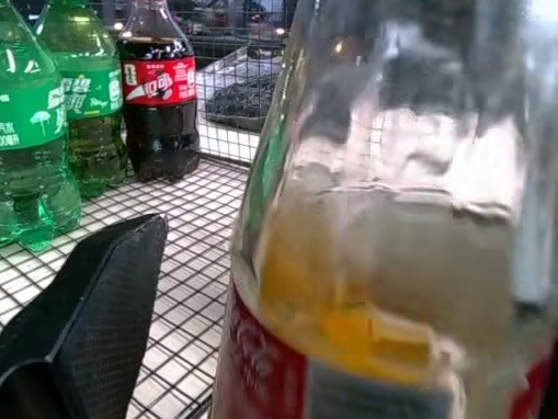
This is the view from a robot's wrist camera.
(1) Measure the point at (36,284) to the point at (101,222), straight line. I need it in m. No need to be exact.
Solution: about 0.08 metres
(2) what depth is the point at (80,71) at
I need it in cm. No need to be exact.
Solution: about 30 centimetres
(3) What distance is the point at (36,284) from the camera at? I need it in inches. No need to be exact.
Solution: about 10 inches
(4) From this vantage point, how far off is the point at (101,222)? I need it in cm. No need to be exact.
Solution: about 32 centimetres
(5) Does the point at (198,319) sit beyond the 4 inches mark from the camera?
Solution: yep
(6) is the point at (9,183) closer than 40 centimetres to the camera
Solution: yep
